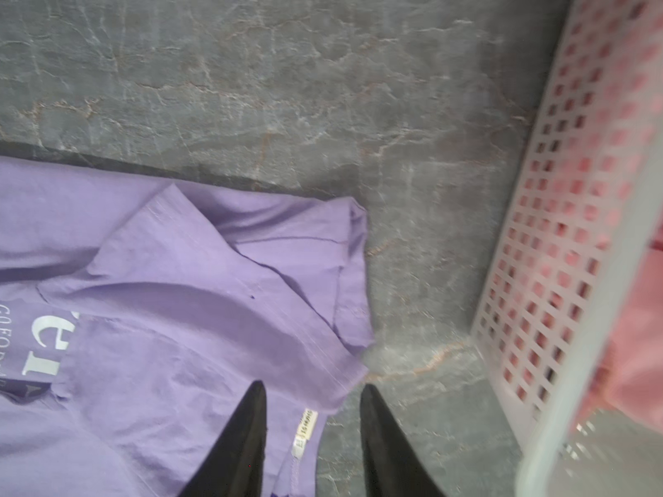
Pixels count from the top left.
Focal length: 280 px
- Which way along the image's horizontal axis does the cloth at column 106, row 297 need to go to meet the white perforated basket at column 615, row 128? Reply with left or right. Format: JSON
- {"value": "right"}
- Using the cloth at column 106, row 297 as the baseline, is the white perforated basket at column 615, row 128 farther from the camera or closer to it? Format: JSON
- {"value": "closer"}
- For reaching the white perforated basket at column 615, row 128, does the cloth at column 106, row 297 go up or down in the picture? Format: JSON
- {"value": "up"}
